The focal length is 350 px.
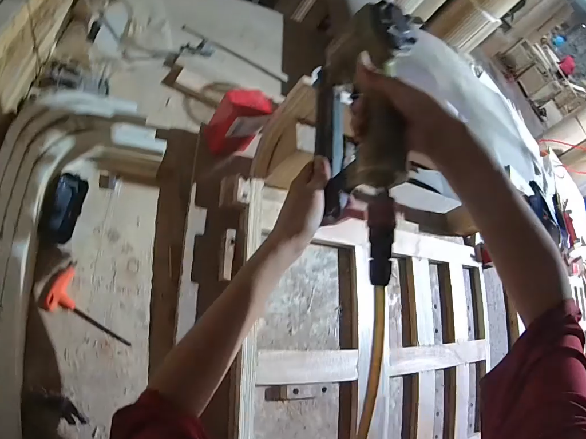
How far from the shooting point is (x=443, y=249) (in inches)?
29.61

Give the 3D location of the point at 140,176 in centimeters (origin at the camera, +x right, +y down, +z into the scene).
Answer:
(-24.8, -6.9, 53.3)

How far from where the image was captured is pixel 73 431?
0.342 metres

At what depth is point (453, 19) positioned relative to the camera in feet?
5.920

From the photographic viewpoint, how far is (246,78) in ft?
2.398

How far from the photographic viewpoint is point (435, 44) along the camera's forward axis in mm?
1257

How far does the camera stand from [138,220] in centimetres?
51.1

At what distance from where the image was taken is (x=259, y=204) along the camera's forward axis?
1.788ft

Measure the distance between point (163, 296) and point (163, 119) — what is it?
0.322m

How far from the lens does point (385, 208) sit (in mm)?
298

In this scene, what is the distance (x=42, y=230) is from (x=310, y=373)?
444mm

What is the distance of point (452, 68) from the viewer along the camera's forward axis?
1.235 meters

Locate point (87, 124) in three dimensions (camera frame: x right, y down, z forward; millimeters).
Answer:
(-308, -143, 451)

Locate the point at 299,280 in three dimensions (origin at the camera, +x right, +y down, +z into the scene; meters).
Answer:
(0.011, 0.098, 0.556)

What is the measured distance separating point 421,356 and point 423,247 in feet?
0.760
